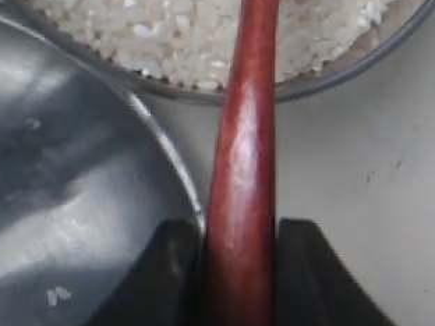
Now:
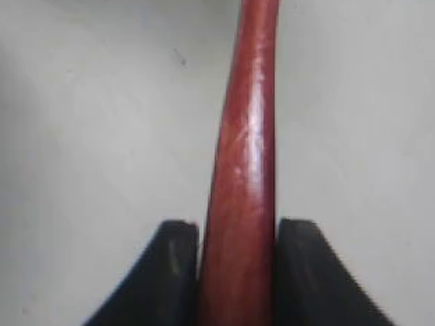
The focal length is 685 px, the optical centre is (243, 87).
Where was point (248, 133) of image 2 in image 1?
moved
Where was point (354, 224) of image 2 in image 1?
out of view
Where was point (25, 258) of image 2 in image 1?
out of view
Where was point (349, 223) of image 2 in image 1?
out of view
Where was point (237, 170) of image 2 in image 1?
moved
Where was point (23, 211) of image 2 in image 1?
out of view
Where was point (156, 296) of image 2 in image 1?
on the gripper
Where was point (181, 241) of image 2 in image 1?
on the gripper
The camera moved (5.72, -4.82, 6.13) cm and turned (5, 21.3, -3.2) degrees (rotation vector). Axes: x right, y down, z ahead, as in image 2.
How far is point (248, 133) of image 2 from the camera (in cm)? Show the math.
Match in image 1: it moved, so can't triangulate
Estimated depth: about 10.8 cm
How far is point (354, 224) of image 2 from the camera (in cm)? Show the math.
Match in image 1: out of view, so can't triangulate
Estimated depth: about 32.8 cm
